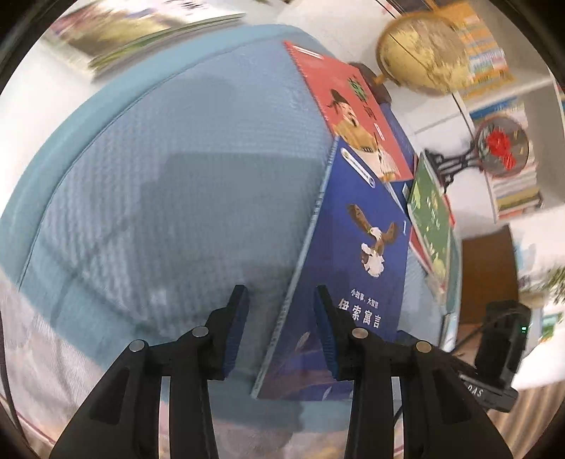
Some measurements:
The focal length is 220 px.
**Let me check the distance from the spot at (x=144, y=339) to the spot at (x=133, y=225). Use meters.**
Around 0.061 m.

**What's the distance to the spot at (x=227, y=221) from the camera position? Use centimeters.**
12.8 cm or so.

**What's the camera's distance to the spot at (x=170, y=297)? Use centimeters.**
Looks like 10.1 cm.

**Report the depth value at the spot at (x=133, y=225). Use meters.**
Roughly 0.096 m.

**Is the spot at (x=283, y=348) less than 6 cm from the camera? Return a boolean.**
false

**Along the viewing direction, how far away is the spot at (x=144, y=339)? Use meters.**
It's roughly 0.090 m from the lens.

